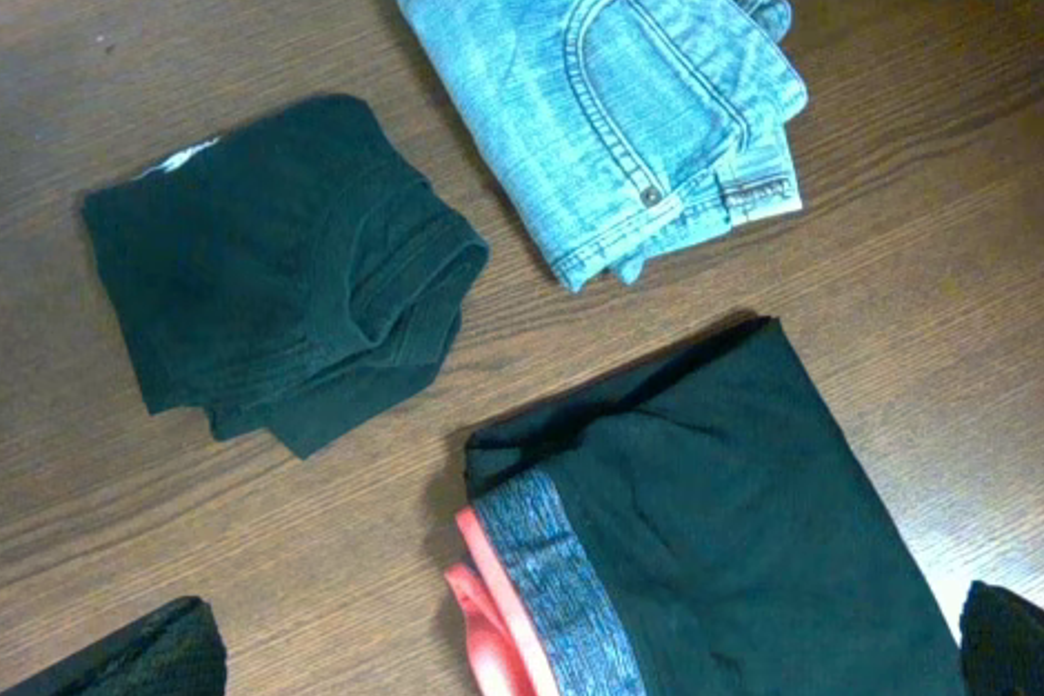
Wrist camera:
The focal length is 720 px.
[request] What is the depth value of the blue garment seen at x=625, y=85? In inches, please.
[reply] 13.8 inches
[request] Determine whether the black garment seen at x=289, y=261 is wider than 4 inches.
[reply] yes
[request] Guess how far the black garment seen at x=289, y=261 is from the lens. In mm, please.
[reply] 335 millimetres
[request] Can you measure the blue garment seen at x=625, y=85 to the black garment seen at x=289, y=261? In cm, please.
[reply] 18.1 centimetres
